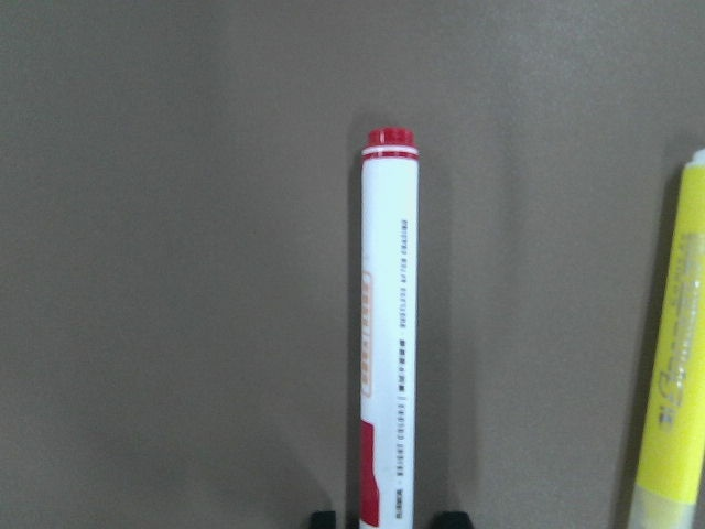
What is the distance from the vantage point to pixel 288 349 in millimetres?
150

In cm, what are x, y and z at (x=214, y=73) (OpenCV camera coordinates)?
(-4.0, -5.6, 14.9)

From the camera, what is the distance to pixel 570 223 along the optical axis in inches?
5.89

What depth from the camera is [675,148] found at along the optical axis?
0.489ft

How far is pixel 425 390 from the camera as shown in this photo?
0.151 metres

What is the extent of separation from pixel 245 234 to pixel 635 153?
11.6cm

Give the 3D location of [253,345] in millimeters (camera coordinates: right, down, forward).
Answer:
(-29, 23, 150)

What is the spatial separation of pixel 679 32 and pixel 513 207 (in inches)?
2.77

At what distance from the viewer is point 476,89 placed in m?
0.149

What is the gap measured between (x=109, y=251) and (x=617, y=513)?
168 mm

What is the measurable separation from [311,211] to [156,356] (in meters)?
0.062

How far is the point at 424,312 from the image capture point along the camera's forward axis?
0.150 m

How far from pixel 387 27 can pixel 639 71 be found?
0.245 ft

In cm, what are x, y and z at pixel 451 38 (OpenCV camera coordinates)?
(2.9, -6.6, 14.9)

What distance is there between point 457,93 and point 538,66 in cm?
2.5

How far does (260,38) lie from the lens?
0.149m

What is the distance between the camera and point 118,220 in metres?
0.149

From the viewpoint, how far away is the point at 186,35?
14.8cm
